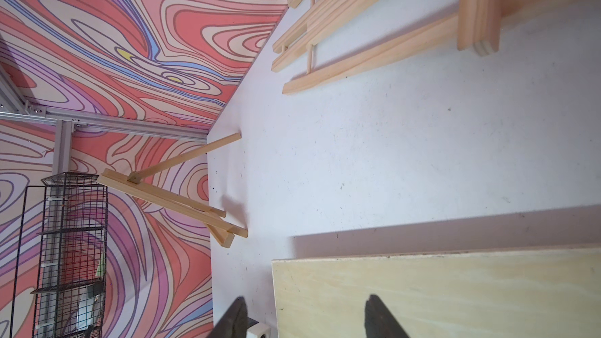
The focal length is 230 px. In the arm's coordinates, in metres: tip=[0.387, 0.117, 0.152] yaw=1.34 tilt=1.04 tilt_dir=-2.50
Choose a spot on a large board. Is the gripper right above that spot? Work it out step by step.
Large board: pixel (523, 316)
Spot straight below the gripper: (441, 265)
Error right in the image ≈ 0.044 m
Error up in the image ≈ -0.020 m
Image right, in the arm's axes = (cos(yaw), sin(yaw)) = (cos(1.34), sin(1.34)) = (0.229, 0.973)
Image up, in the arm's axes = (-sin(yaw), cos(yaw)) = (-0.973, 0.229)
Move = error right × image right + error up × image up = 0.044 × (0.229, 0.973) + (-0.020) × (-0.973, 0.229) = (0.030, 0.038) m
New position = tip + move = (0.387, 0.117) + (0.030, 0.038) = (0.417, 0.155) m
Distance to move = √(0.030² + 0.038²) = 0.048 m
Lined up (within 0.02 m)? 0.048 ≥ 0.02, so no
